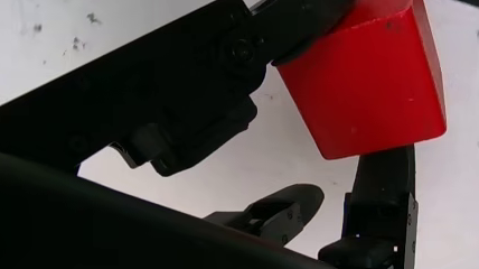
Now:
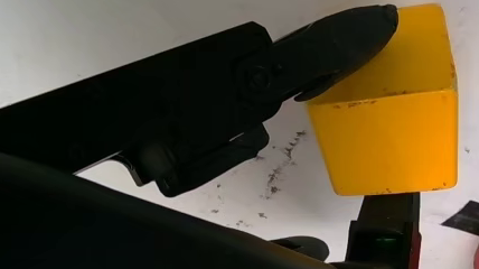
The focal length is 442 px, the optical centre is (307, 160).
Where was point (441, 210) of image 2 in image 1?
out of view
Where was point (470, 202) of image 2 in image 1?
out of view
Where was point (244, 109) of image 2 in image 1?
on the gripper
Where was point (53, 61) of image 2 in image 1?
out of view
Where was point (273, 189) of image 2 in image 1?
out of view
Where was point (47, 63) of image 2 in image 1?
out of view
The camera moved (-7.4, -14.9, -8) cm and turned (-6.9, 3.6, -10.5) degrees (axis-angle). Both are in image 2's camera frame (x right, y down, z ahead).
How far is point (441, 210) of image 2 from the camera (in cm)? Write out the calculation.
Same point in image 1: out of view, so can't triangulate
Estimated depth ~ 25.4 cm
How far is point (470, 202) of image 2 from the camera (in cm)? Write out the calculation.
Same point in image 1: out of view, so can't triangulate
Estimated depth ~ 24.6 cm
